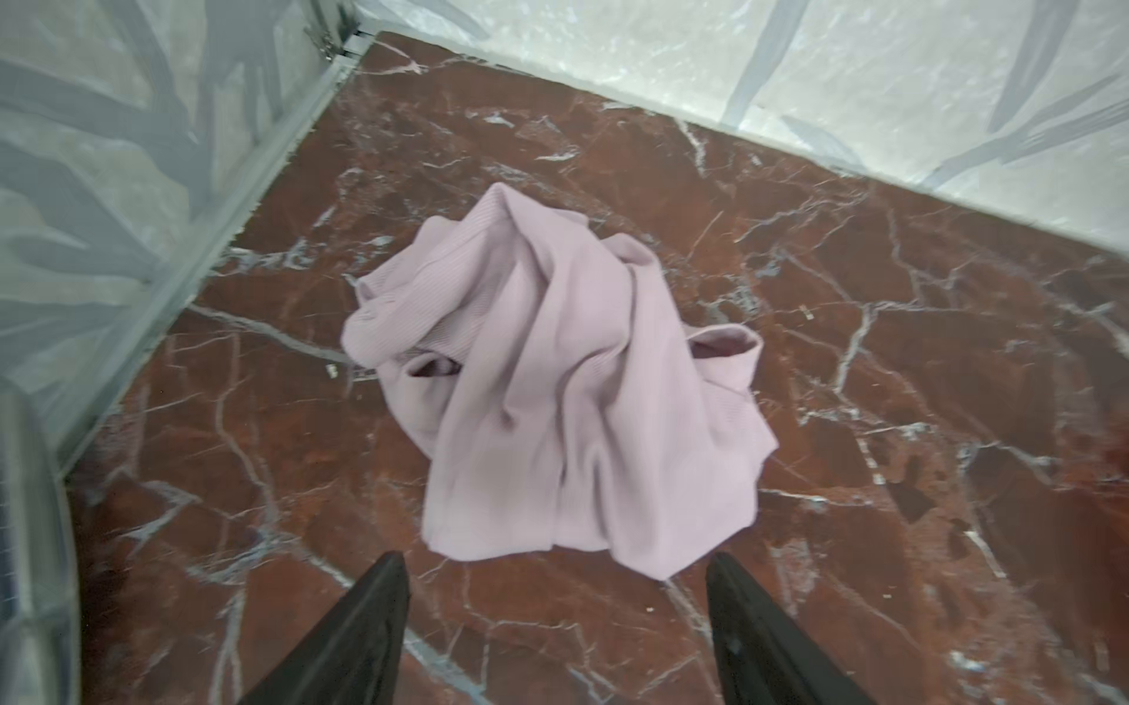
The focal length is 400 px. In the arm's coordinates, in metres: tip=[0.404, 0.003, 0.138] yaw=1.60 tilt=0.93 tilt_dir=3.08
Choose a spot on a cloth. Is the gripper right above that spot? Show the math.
Cloth: pixel (578, 412)
Where the gripper would land: (530, 568)
Offset right in the image ≈ 0.019 m
Offset up in the image ≈ 0.064 m
Image right, in the arm's axes = (cos(yaw), sin(yaw)) = (cos(1.60), sin(1.60)) = (-0.029, 1.000)
Image up, in the arm's axes = (-sin(yaw), cos(yaw)) = (-1.000, -0.029)
Move = offset right · image right + offset up · image up = 0.019 · (-0.029, 1.000) + 0.064 · (-1.000, -0.029) = (-0.065, 0.017) m
Goal = tip + move = (0.404, 0.003) + (-0.065, 0.017) = (0.339, 0.020) m
Distance to move = √((-0.065)² + 0.017²) = 0.067 m
Lined up (within 0.02 m)? 0.067 ≥ 0.02, so no
